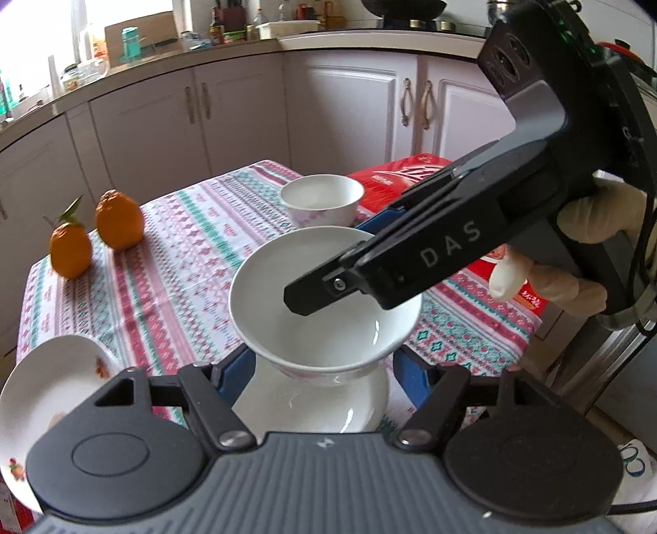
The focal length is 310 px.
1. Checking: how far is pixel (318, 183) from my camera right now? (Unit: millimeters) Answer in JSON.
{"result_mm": 428}
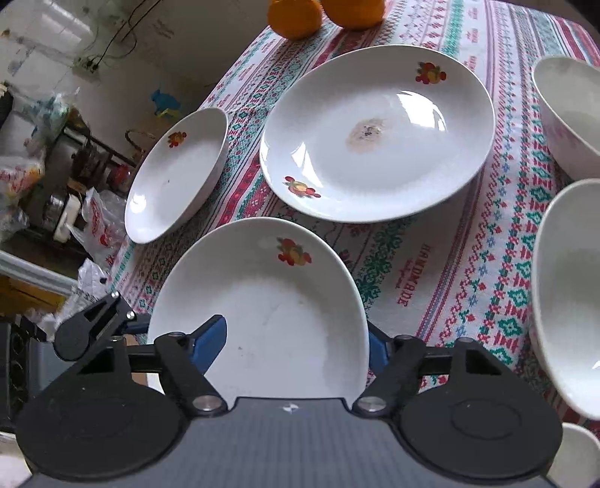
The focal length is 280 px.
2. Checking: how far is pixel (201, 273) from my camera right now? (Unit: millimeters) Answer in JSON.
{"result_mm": 192}
